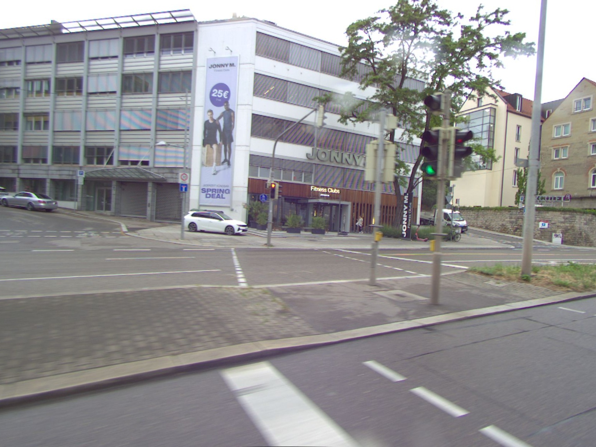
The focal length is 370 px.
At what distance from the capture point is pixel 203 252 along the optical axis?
1464 cm

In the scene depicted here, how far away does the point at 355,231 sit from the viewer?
30.9m

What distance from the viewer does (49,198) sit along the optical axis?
30.7 metres

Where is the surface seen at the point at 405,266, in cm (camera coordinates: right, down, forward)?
(348, 134, 1191)

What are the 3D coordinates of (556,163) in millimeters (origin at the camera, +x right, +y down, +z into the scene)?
(35207, -7803, 50821)

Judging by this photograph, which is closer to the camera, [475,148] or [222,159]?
[475,148]

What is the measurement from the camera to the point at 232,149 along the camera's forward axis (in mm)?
30783

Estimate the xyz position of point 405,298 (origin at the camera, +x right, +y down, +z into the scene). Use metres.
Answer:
(2.07, 1.38, 7.12)

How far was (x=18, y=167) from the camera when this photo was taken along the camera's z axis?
3647 centimetres

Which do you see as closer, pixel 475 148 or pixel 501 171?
pixel 475 148

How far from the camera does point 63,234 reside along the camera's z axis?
18.6 meters

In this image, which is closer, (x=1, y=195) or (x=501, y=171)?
(x=1, y=195)

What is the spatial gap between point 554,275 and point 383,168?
519cm

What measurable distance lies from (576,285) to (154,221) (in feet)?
91.7

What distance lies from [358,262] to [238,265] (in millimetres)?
4237

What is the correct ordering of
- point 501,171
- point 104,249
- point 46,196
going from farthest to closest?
point 501,171 > point 46,196 > point 104,249

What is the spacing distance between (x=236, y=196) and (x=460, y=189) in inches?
1451

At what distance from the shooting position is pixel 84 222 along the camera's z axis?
2411 cm

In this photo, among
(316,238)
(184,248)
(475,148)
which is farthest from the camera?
(475,148)

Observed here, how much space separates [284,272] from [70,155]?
34617 mm

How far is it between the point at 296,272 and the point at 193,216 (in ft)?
56.1

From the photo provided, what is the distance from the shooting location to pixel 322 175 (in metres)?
34.4

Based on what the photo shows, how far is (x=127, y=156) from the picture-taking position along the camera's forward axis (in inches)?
1326
